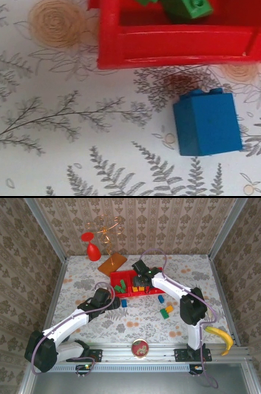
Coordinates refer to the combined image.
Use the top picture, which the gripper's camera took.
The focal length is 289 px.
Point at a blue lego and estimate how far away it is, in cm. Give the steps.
Pixel: (207, 124)
Endpoints: (202, 91), (211, 154)
Span in pixels = sqrt((211 - 202)^2 + (154 - 91)^2) = 64 px
Physical span: about 4.2 cm
Distance = focal length * physical span / span in pixels = 289 * 4.2 / 64 = 19.0 cm
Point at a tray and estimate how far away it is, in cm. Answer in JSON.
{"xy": [179, 47], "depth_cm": 18.5}
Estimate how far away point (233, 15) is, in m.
0.222
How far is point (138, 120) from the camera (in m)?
0.208
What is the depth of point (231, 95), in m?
0.194
